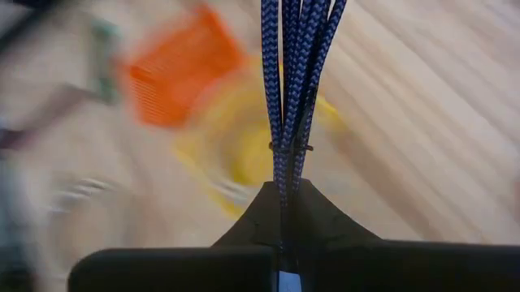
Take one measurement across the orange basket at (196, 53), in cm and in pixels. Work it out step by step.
True size ≈ 10.1 cm
Edges: (154, 42), (203, 91)
Apparent size = sqrt((203 - 154)^2 + (91 - 42)^2) = 69 px
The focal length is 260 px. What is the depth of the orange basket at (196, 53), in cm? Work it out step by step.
Distance = focal length * true size / apparent size = 260 * 10.1 / 69 = 38.1 cm
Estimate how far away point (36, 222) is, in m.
0.411
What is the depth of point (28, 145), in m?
0.458
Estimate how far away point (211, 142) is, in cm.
36.1
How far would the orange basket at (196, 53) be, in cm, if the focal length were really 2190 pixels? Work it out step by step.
Distance = focal length * true size / apparent size = 2190 * 10.1 / 69 = 320.6 cm
